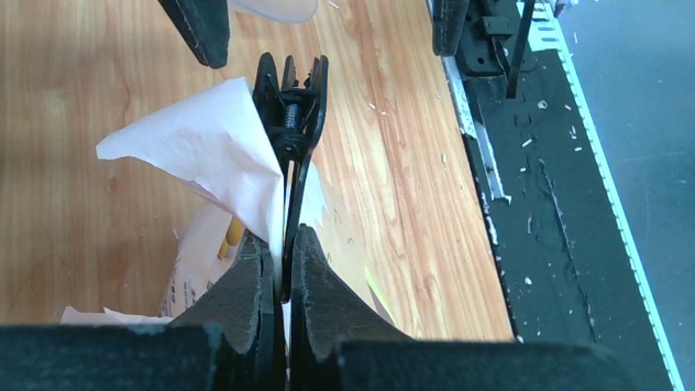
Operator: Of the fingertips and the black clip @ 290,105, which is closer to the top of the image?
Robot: The black clip @ 290,105.
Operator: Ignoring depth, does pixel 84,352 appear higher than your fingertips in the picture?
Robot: No.
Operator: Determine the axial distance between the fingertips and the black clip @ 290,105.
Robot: About 3 centimetres.
